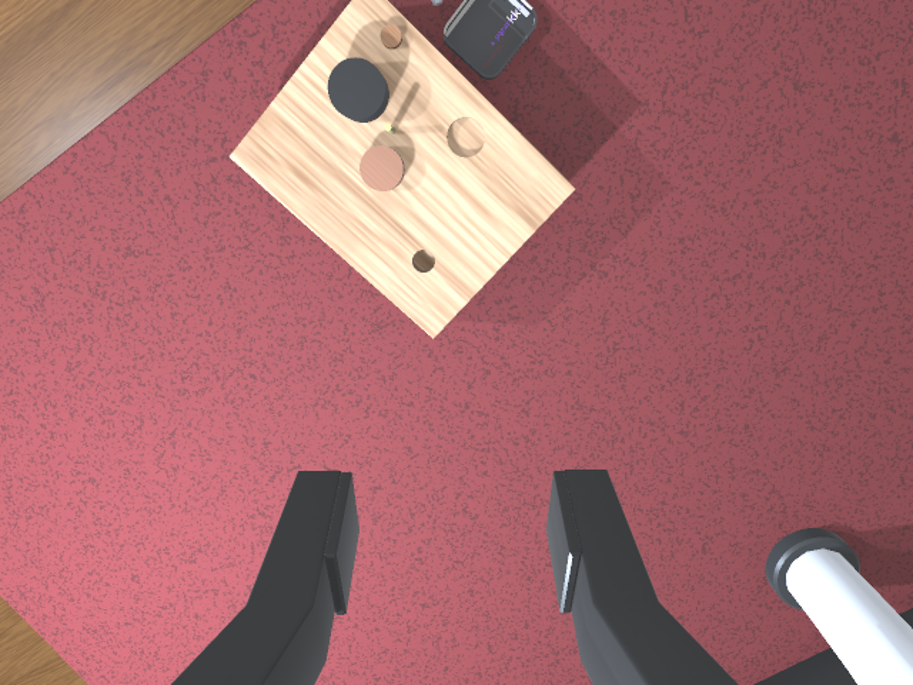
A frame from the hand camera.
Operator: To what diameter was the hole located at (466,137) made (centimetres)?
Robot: 3 centimetres
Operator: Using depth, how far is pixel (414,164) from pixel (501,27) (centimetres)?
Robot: 15 centimetres
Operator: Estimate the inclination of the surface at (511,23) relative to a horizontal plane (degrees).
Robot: 0°
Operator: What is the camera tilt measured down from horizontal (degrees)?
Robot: 75°
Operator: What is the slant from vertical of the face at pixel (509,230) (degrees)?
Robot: 90°
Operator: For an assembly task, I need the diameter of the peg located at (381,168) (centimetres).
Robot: 3 centimetres
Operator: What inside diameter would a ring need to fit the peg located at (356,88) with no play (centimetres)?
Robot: 4 centimetres
